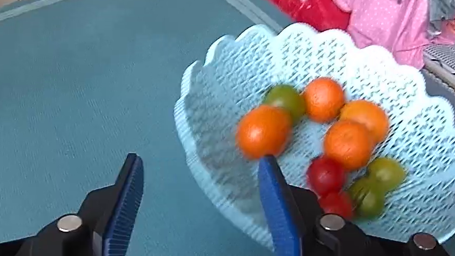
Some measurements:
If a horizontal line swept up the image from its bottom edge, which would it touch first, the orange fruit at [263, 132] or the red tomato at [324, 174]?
the red tomato
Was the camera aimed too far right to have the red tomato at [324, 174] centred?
no
